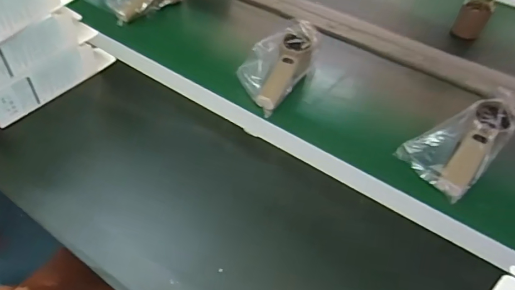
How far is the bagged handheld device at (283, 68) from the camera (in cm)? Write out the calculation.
Opposite edges: (313, 26), (249, 95)
True span ≈ 16.2 cm
Apparent span = √((313 - 249)² + (95 - 26)²) = 94 px
Focal length ≈ 390 px
Distance = focal length · true span / apparent span = 390 · 16.2 / 94 = 67.2 cm
